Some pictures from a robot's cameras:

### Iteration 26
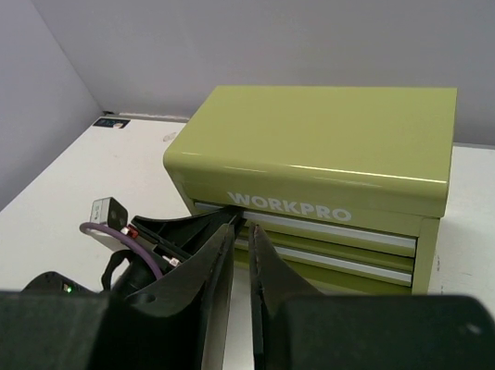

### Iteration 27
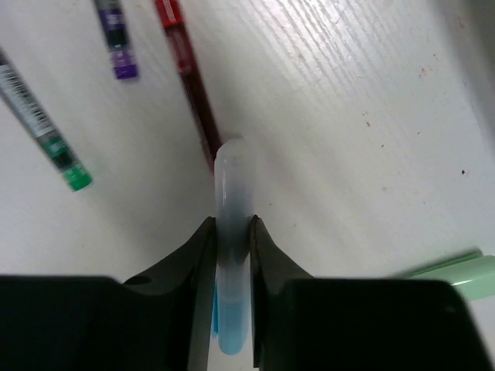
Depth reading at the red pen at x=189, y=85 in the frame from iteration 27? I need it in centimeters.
13.0
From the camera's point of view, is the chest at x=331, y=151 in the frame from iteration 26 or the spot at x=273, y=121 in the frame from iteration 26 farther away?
spot at x=273, y=121 in the frame from iteration 26
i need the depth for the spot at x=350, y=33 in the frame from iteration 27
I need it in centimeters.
12.5
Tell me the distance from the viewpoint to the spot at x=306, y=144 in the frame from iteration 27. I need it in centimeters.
14.5
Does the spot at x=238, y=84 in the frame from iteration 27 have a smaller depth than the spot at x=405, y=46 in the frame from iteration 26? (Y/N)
Y
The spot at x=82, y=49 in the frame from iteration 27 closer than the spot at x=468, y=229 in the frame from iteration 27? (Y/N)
Y
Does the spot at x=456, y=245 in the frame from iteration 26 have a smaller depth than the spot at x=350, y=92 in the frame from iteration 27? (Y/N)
N
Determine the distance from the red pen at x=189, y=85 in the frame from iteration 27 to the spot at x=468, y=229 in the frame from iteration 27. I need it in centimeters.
16.9
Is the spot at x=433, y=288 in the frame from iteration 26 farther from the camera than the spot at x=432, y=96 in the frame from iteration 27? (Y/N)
Y
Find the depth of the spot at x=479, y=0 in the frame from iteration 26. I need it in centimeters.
45.2
